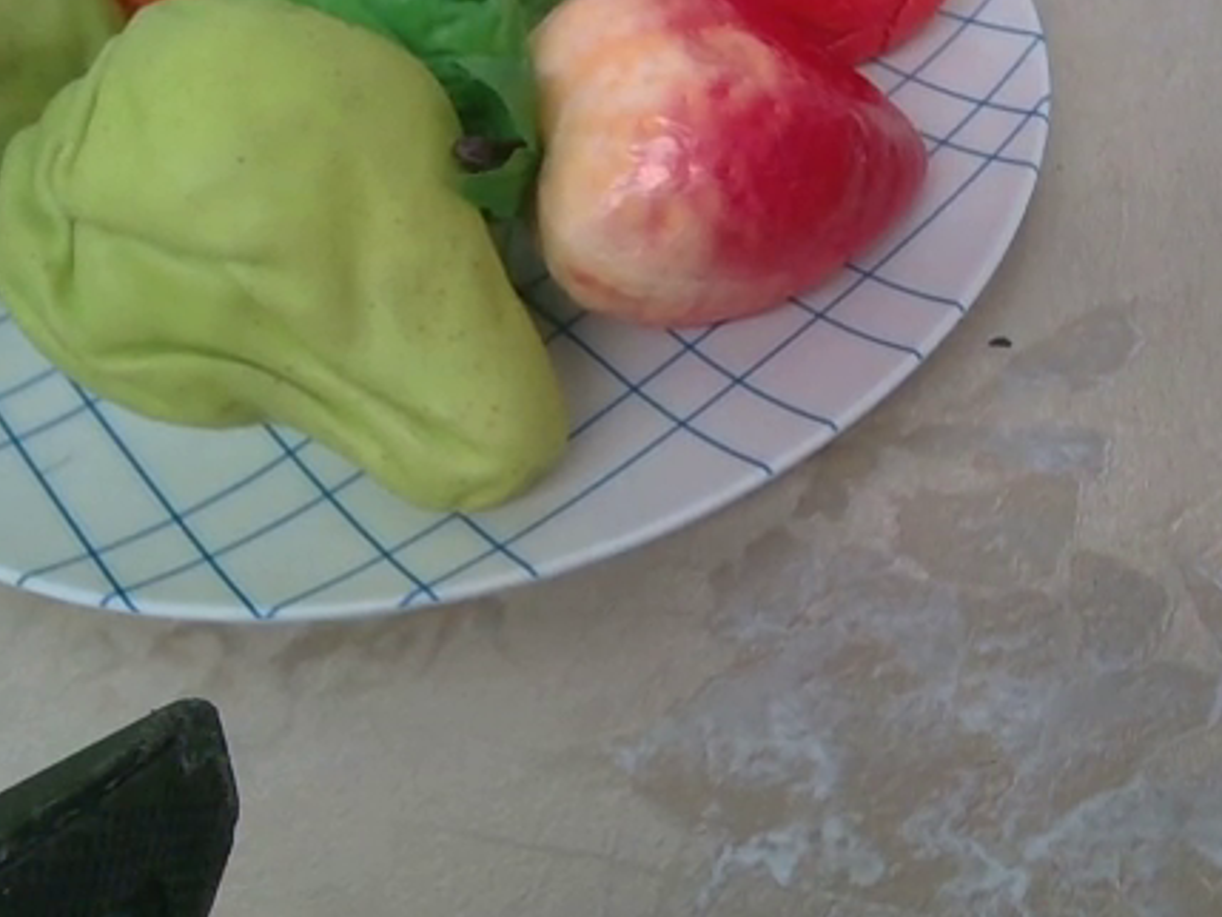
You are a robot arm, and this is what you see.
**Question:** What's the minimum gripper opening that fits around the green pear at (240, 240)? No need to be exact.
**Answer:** I'd say 7 centimetres.

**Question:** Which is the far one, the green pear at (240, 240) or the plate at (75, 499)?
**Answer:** I'd go with the plate.

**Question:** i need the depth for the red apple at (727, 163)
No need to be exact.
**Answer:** About 16 centimetres from the camera.

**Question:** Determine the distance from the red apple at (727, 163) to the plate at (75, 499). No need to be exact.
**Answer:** Approximately 12 centimetres.

